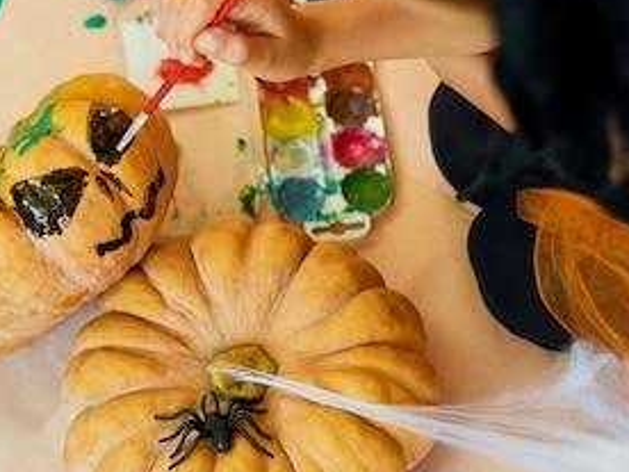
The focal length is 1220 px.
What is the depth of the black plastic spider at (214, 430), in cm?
94.4
